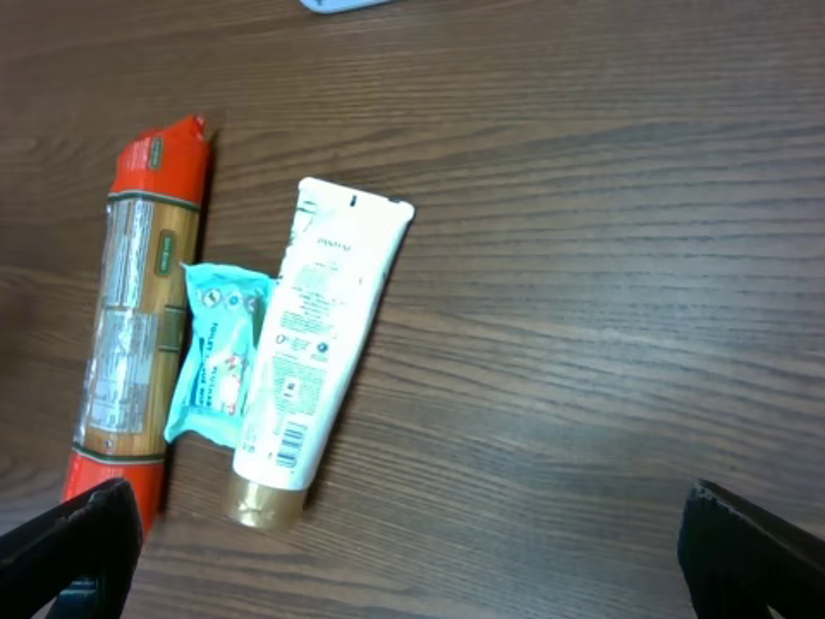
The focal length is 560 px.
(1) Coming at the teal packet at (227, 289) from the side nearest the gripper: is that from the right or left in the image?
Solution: Right
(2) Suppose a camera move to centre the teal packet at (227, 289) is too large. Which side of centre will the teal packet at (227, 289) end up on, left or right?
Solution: Right
